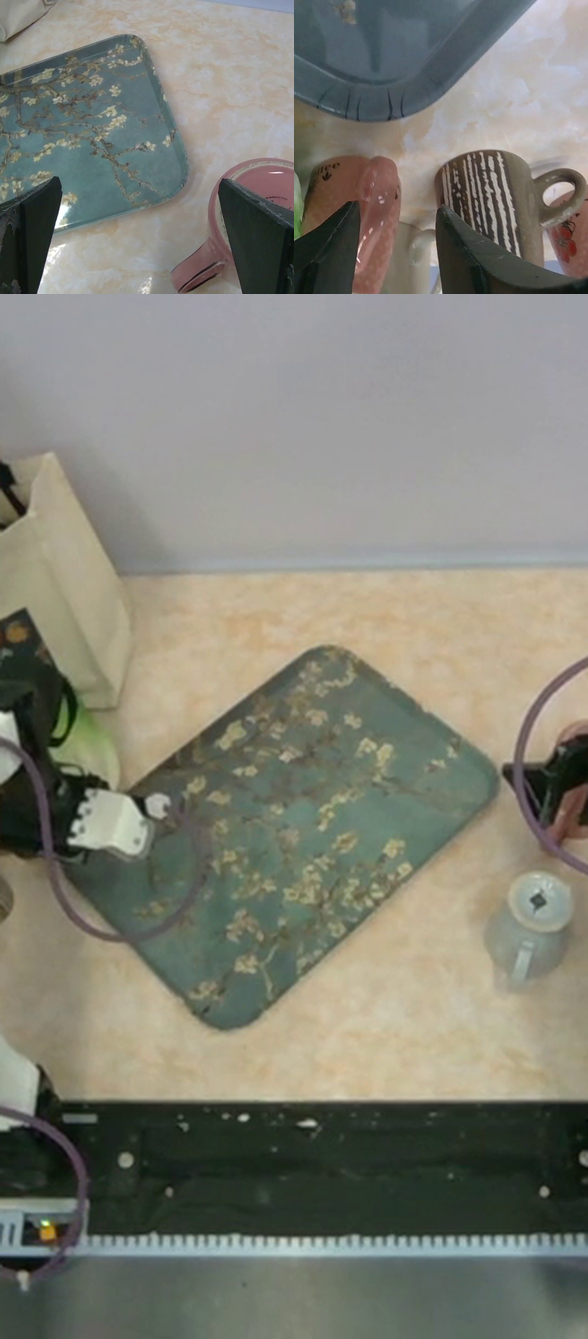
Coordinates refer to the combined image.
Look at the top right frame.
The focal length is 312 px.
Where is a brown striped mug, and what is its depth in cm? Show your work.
Pixel: (488, 194)
Endpoints: (456, 157), (560, 222)
Size in pixels = sqrt((560 - 456)^2 + (222 - 157)^2) = 123 px
Real size: about 7.3 cm
Depth = focal length * real size / size in pixels = 312 * 7.3 / 123 = 18.5 cm
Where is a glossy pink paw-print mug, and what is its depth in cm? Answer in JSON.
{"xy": [362, 190], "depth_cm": 18.9}
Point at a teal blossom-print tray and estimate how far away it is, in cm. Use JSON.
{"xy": [373, 43], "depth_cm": 14.4}
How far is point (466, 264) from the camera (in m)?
0.079
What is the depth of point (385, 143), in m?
0.201
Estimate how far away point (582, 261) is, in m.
0.210
